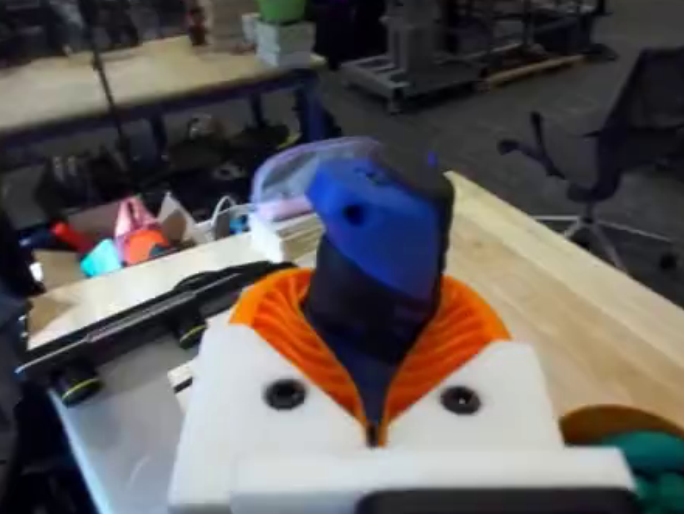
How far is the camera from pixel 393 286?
0.162 metres

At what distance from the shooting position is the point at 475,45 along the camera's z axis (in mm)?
4534

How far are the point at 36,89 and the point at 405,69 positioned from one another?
8.535ft

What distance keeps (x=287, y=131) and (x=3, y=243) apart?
1878 mm

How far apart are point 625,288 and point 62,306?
799mm

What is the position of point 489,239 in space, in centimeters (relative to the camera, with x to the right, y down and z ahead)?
(23.7, -2.8, 90.2)

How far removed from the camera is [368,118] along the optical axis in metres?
3.992

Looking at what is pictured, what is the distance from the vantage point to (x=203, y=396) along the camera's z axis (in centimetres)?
13.1

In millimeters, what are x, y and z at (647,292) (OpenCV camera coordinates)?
(416, 49, 761)

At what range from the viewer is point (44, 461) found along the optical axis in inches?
13.33

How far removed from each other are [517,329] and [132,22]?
2.924 meters

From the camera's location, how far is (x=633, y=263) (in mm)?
2394

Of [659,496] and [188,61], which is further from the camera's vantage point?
[188,61]

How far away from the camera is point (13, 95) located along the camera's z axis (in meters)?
2.304

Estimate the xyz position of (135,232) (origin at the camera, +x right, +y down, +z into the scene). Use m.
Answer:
(-0.377, -0.046, 1.051)

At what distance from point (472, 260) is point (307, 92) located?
5.808 ft

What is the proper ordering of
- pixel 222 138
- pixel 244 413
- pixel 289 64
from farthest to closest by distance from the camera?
pixel 222 138 → pixel 289 64 → pixel 244 413

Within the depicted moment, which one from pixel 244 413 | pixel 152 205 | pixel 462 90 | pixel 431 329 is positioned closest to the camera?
pixel 244 413

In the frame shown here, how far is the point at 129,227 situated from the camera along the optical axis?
1060mm

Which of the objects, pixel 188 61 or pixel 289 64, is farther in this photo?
pixel 188 61

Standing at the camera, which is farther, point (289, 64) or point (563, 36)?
point (563, 36)

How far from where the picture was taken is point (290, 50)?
2312 mm

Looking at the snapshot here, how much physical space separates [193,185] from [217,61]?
0.605 metres
